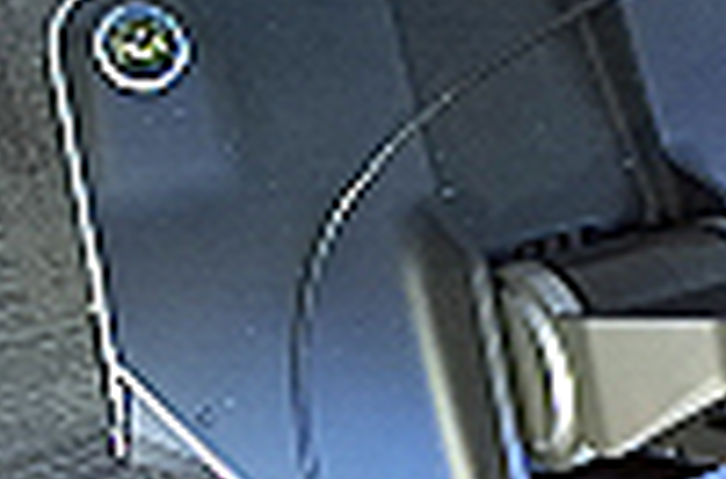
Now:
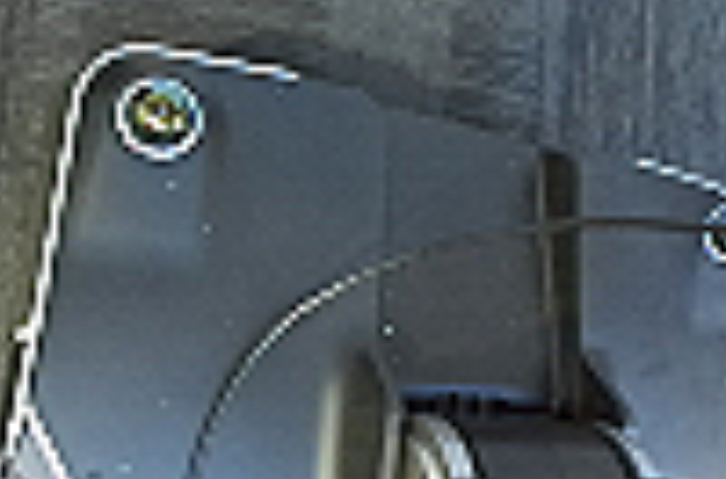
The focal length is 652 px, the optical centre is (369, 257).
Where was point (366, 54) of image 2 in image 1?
out of view
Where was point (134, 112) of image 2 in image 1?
[113, 50]
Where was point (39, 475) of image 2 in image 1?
[158, 431]
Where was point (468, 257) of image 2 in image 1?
[512, 93]
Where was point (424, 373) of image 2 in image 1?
[502, 225]
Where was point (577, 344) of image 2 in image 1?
[658, 147]
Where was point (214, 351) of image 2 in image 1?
[278, 267]
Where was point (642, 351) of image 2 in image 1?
out of view
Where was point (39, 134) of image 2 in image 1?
[55, 120]
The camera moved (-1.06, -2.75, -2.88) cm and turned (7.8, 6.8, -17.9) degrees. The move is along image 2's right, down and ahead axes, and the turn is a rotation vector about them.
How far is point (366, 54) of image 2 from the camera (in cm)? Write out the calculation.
Match in image 1: out of view, so can't triangulate
Estimated depth ≈ 80.9 cm
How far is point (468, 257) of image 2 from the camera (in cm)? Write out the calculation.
Match in image 1: (512, 93)
Lens distortion: small
With the camera's turn undone = (512, 93) rotated by (-7.8, -6.8, 17.9) degrees = (460, 224)
Shift in y = 224 - 257 = -33 px
Pixels from centre = 224 - 257 = -33 px
Depth = (focal length × move down - pixels from centre × move ahead) / shift = (652 × (-2.75) - (-33) × (-2.88)) / (-33) = (-1793 - 95.04) / (-33) = -1888.04 / (-33) = 57.2 cm
